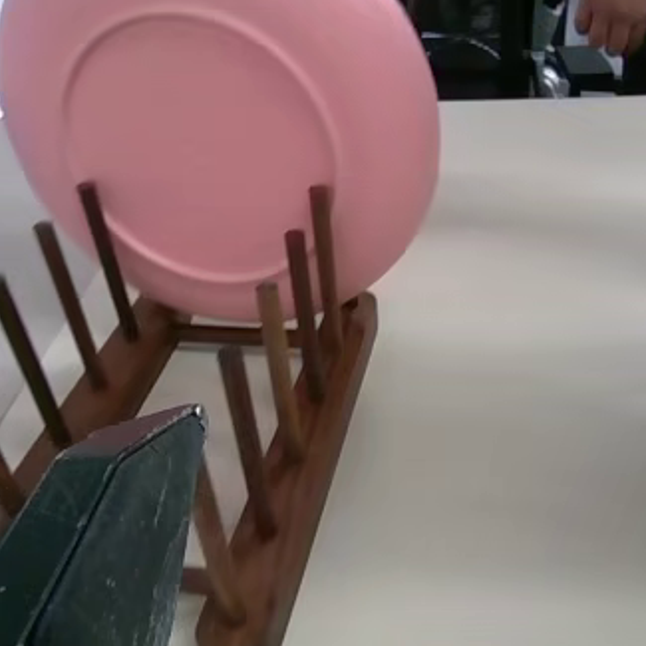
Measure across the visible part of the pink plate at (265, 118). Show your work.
Real size ≈ 18.1 cm
Endpoints: (6, 118), (438, 118)
Size in pixels = 438 − 6 = 432 px
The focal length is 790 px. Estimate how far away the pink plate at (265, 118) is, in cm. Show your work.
Depth = focal length × real size ÷ size in pixels = 790 × 18.1 ÷ 432 = 33.1 cm
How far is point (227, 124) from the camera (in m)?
0.313
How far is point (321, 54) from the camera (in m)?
0.289
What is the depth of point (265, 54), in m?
0.292
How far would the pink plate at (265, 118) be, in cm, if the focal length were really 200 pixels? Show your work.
Depth = focal length × real size ÷ size in pixels = 200 × 18.1 ÷ 432 = 8.4 cm
